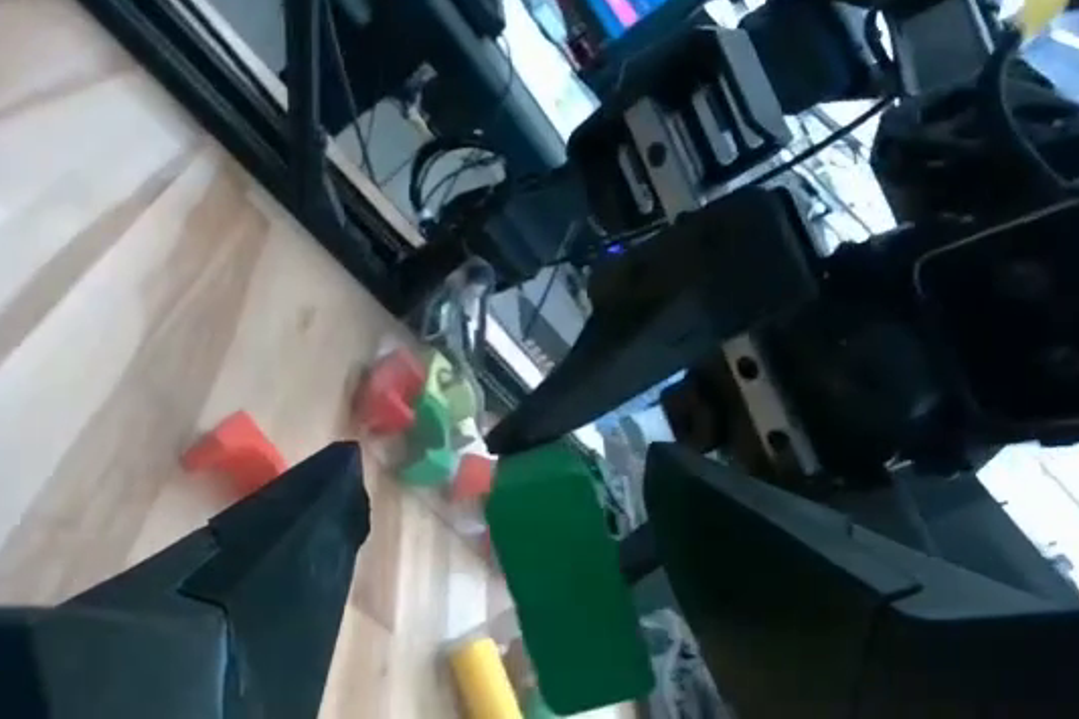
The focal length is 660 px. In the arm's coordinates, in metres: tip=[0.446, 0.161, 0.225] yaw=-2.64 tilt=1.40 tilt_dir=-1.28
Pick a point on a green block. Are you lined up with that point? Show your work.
Green block: at (551, 539)
Where the gripper would land if it went straight down: (517, 468)
Offset right in the picture ~ -0.005 m (measured parallel to the ground, though from here the point appears right of the landing spot)
Offset up in the picture ~ -0.021 m
Picture right, in the arm's axes = (cos(yaw), sin(yaw)) = (cos(-2.64), sin(-2.64)) = (-0.877, -0.481)
Picture up, in the arm's axes = (-sin(yaw), cos(yaw)) = (0.481, -0.877)
Move = offset right * picture right + offset up * picture up = -0.005 * (-0.877, -0.481) + (-0.021) * (0.481, -0.877) = (-0.006, 0.021) m
Target = tip + move = (0.446, 0.161) + (-0.006, 0.021) = (0.440, 0.182) m
Distance to move = sqrt((-0.006)**2 + 0.021**2) = 0.022 m
Lined up (within 0.02 m)? 0.022 >= 0.02, so no
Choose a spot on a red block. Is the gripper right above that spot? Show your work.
Red block: at (235, 452)
Where the gripper would land if it went straight down: (517, 468)
Offset right in the picture ~ 0.043 m (measured parallel to the ground, though from here the point appears left of the landing spot)
Offset up in the picture ~ 0.172 m
Picture right, in the arm's axes = (cos(yaw), sin(yaw)) = (cos(-2.64), sin(-2.64)) = (-0.877, -0.481)
Picture up, in the arm's axes = (-sin(yaw), cos(yaw)) = (0.481, -0.877)
Move = offset right * picture right + offset up * picture up = 0.043 * (-0.877, -0.481) + 0.172 * (0.481, -0.877) = (0.045, -0.172) m
Target = tip + move = (0.446, 0.161) + (0.045, -0.172) = (0.491, -0.011) m
Distance to move = sqrt(0.045**2 + (-0.172)**2) = 0.178 m
Lined up (within 0.02 m)? 0.178 >= 0.02, so no
